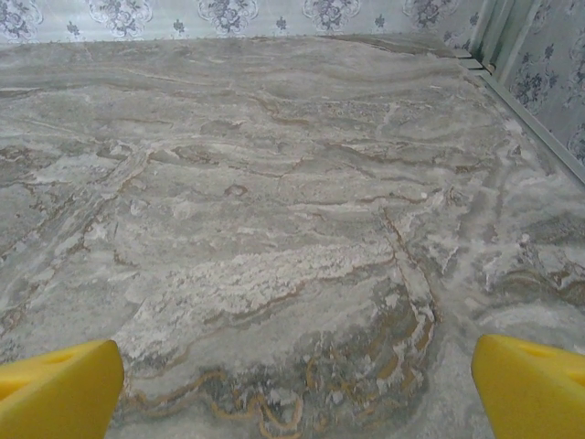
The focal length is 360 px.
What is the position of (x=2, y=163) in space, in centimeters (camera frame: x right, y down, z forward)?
(-21.1, -4.1, 25.6)

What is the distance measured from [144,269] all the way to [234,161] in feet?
0.34

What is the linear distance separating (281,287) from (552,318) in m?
0.14

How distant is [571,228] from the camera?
21.7cm

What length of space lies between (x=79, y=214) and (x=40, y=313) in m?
0.07

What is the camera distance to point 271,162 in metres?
0.26

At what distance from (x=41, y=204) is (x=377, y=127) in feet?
0.81

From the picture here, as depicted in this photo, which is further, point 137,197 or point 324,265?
point 137,197

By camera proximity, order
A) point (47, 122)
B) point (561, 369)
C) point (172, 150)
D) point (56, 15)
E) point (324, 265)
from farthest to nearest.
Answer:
point (56, 15) → point (47, 122) → point (172, 150) → point (324, 265) → point (561, 369)

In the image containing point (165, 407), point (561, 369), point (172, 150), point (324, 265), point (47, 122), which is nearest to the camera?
point (561, 369)

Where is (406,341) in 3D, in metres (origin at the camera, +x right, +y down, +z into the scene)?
(0.053, 0.057, 0.167)

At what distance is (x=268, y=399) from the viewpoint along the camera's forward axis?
0.492ft

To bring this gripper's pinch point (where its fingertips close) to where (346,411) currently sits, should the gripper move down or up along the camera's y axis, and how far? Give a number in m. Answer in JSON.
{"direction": "down", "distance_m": 0.044}

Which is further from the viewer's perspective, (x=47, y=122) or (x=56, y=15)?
(x=56, y=15)

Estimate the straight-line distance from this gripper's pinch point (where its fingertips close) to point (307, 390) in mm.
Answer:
70

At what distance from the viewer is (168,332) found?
0.17 meters

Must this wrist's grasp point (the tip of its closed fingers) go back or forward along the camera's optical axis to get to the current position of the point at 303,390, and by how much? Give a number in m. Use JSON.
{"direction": "forward", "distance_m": 0.059}

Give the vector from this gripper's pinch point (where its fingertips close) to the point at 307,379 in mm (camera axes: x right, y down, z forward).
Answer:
(5, 34, 62)

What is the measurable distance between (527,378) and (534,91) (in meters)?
0.41

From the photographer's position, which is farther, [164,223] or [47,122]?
[47,122]

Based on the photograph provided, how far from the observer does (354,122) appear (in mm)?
294

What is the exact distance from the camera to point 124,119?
0.969 ft

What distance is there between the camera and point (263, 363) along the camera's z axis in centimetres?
16.0

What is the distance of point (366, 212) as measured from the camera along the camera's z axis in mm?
224

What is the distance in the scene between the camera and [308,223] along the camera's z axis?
218 millimetres

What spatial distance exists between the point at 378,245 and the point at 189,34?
34.9 centimetres

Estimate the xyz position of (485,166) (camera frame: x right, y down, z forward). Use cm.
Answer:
(13.9, -3.8, 25.6)
